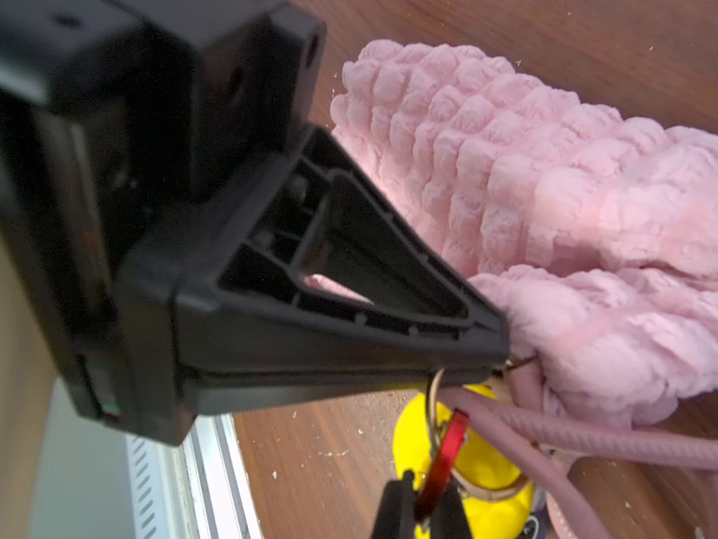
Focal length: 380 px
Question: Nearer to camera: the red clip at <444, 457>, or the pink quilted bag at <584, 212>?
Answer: the red clip

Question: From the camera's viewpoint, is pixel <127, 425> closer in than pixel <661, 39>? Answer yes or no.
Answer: yes

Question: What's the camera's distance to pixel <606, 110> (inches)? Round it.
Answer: about 6 in

